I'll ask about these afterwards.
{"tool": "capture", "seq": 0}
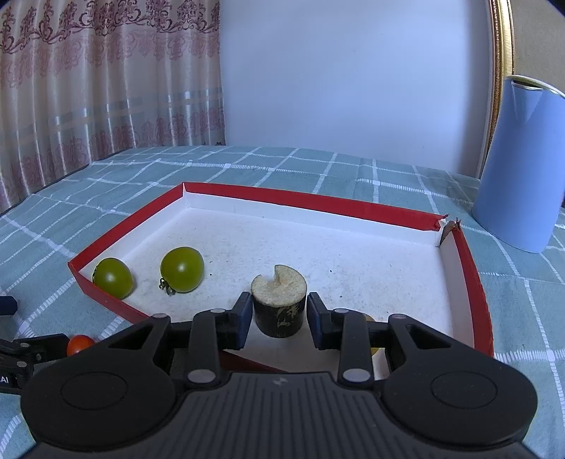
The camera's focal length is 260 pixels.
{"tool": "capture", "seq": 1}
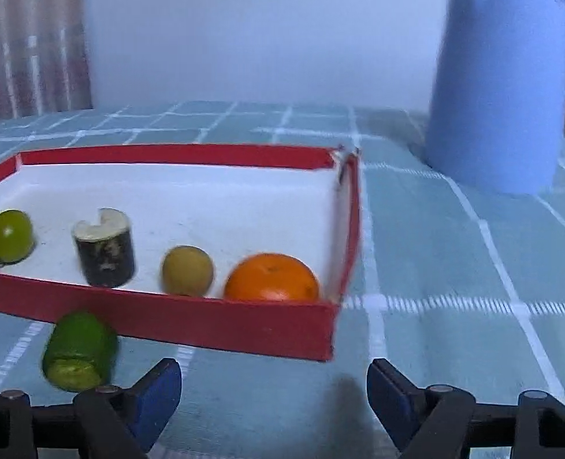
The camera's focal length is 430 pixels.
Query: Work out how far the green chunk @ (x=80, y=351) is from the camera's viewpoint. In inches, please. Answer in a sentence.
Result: From where the picture was taken, the green chunk @ (x=80, y=351) is about 6 inches away.
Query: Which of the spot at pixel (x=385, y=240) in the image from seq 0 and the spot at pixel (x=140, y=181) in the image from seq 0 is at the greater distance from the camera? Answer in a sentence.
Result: As for the spot at pixel (x=385, y=240) in the image from seq 0 and the spot at pixel (x=140, y=181) in the image from seq 0, the farther away is the spot at pixel (x=140, y=181) in the image from seq 0.
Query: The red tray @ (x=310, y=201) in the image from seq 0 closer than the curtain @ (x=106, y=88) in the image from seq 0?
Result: Yes
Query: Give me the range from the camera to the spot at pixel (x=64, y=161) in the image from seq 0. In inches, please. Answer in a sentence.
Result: The camera is separated from the spot at pixel (x=64, y=161) in the image from seq 0 by 30 inches.
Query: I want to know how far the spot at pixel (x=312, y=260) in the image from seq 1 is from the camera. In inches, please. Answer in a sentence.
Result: Looking through the camera, the spot at pixel (x=312, y=260) in the image from seq 1 is about 10 inches away.
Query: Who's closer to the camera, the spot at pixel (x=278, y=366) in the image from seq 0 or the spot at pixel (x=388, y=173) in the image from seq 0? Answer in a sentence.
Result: For the spot at pixel (x=278, y=366) in the image from seq 0 versus the spot at pixel (x=388, y=173) in the image from seq 0, closer to the camera is the spot at pixel (x=278, y=366) in the image from seq 0.
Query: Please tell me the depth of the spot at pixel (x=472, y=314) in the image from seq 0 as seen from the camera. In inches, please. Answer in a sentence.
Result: The depth of the spot at pixel (x=472, y=314) in the image from seq 0 is 6 inches.
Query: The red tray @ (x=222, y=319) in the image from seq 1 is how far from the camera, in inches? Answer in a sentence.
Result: From the look of it, the red tray @ (x=222, y=319) in the image from seq 1 is 7 inches from the camera.
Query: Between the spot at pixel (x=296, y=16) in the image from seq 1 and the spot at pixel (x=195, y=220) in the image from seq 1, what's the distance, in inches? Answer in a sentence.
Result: In the real scene, the spot at pixel (x=296, y=16) in the image from seq 1 and the spot at pixel (x=195, y=220) in the image from seq 1 are separated by 35 inches, point to point.
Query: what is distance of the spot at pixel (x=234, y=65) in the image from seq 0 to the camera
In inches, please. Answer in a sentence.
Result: The spot at pixel (x=234, y=65) in the image from seq 0 has a depth from the camera of 43 inches.
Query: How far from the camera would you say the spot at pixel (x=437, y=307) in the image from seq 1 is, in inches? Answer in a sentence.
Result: Relative to the camera, the spot at pixel (x=437, y=307) in the image from seq 1 sits at a depth of 9 inches.
